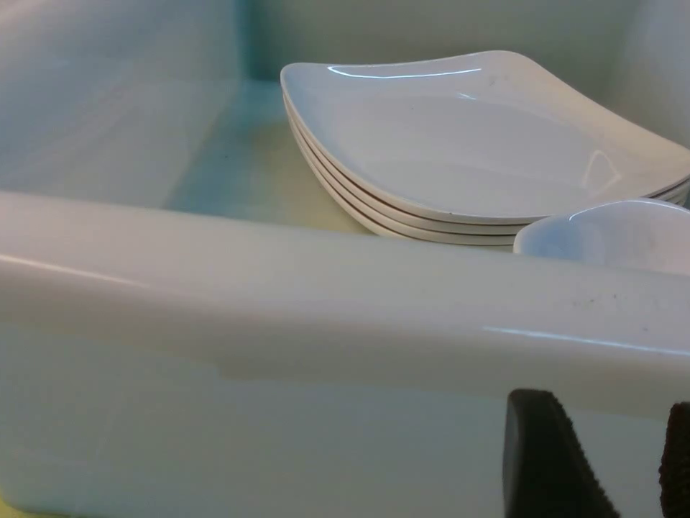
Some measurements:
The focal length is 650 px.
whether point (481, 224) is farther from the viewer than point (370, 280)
Yes.
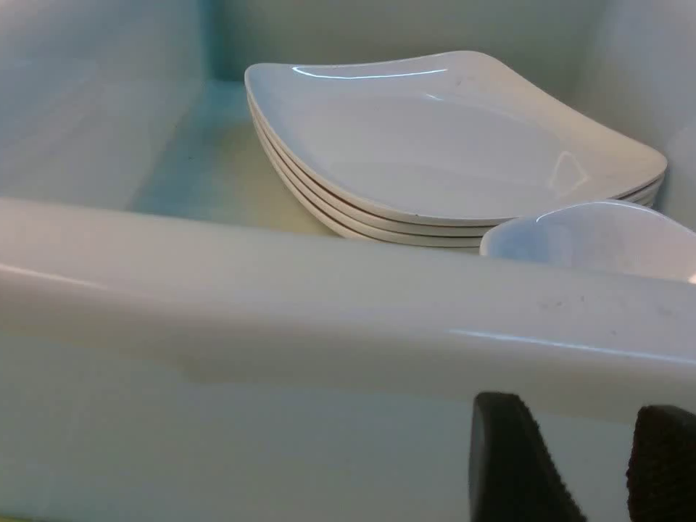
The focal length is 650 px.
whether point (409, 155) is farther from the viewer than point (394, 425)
Yes.
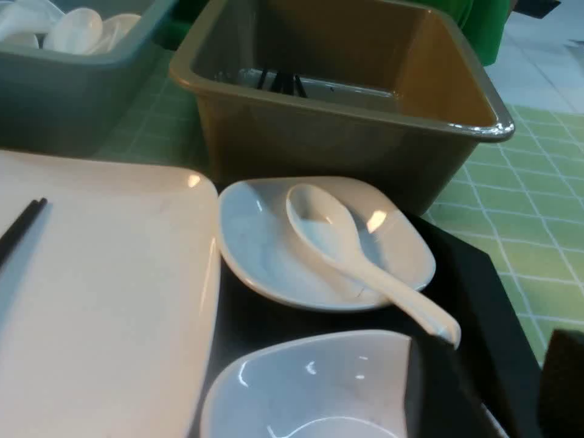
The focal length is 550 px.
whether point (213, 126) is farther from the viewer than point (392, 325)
Yes.
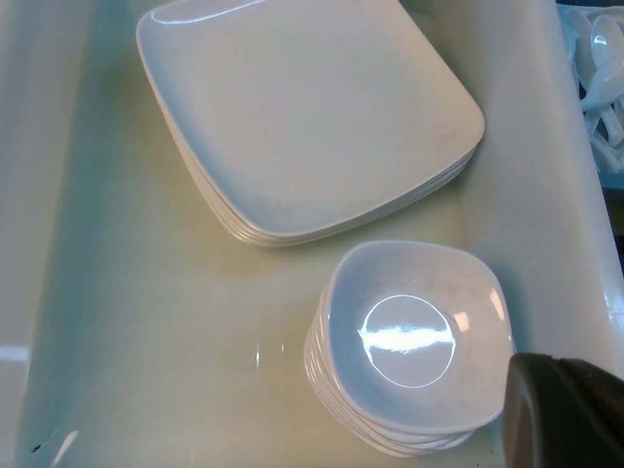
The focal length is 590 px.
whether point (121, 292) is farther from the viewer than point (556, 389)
Yes.
